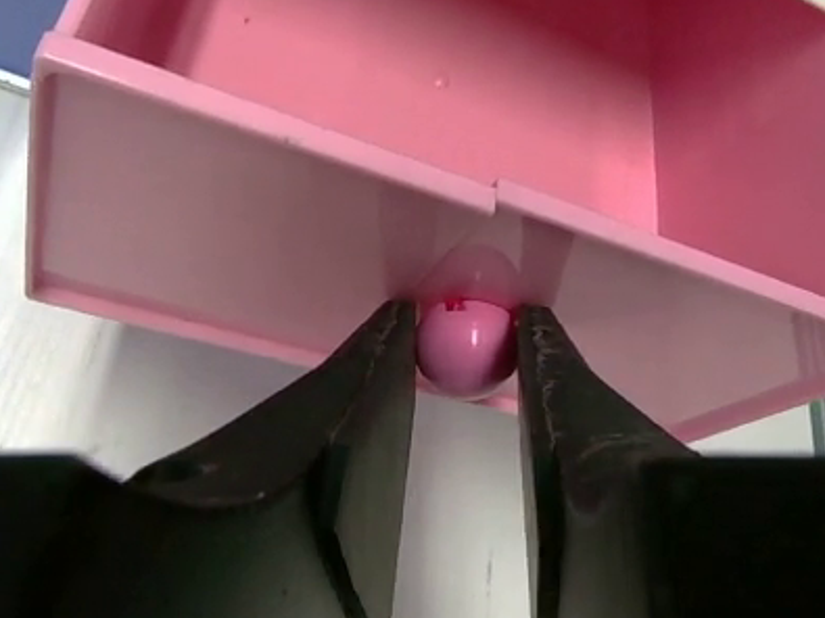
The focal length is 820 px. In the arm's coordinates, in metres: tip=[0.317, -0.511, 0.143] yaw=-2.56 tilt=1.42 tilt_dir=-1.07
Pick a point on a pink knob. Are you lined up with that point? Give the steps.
Pink knob: at (466, 347)
Where the gripper would land if it went straight down: (466, 323)
Gap right in the picture ≈ -0.002 m
Gap up in the picture ≈ -0.007 m
Picture right, in the arm's axes = (cos(yaw), sin(yaw)) = (cos(-2.56), sin(-2.56)) = (-0.836, -0.549)
Picture up, in the arm's axes = (-sin(yaw), cos(yaw)) = (0.549, -0.836)
Move = gap right * picture right + gap up * picture up = -0.002 * (-0.836, -0.549) + (-0.007) * (0.549, -0.836) = (-0.002, 0.007) m
Target = tip + move = (0.317, -0.511) + (-0.002, 0.007) = (0.315, -0.504) m
Distance to move = sqrt((-0.002)^2 + 0.007^2) = 0.007 m
Lined up (within 0.02 m)? 0.007 < 0.02, so yes
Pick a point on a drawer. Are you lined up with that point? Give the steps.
Drawer: at (370, 55)
Where the gripper would land if it went straight down: (466, 323)
Gap right in the picture ≈ -0.014 m
Gap up in the picture ≈ 0.083 m
Picture right, in the arm's axes = (cos(yaw), sin(yaw)) = (cos(-2.56), sin(-2.56)) = (-0.836, -0.549)
Picture up, in the arm's axes = (-sin(yaw), cos(yaw)) = (0.549, -0.836)
Move = gap right * picture right + gap up * picture up = -0.014 * (-0.836, -0.549) + 0.083 * (0.549, -0.836) = (0.057, -0.062) m
Target = tip + move = (0.317, -0.511) + (0.057, -0.062) = (0.374, -0.573) m
Distance to move = sqrt(0.057^2 + (-0.062)^2) = 0.084 m
Lined up (within 0.02 m)? 0.084 >= 0.02, so no
